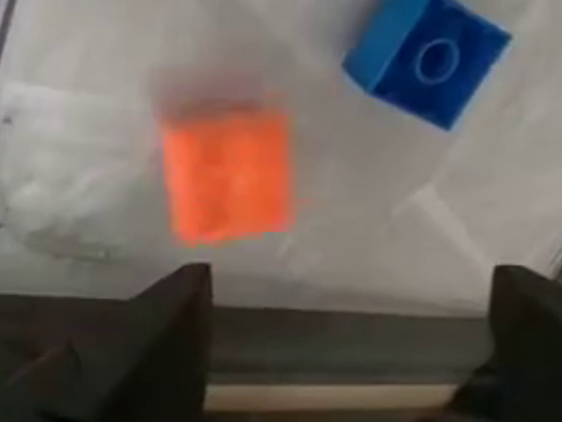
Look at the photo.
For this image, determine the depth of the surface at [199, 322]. 10 centimeters
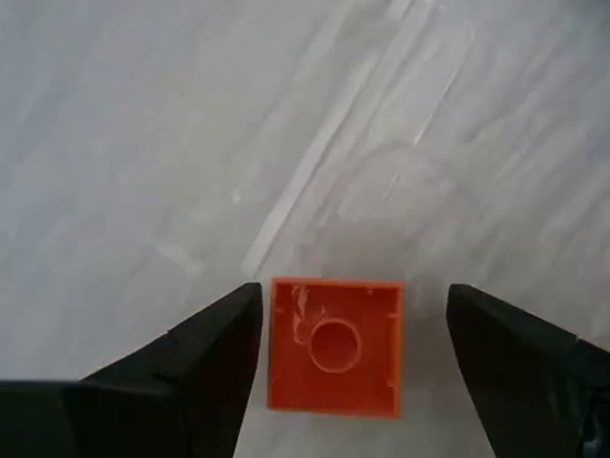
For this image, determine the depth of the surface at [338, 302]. 10 centimeters
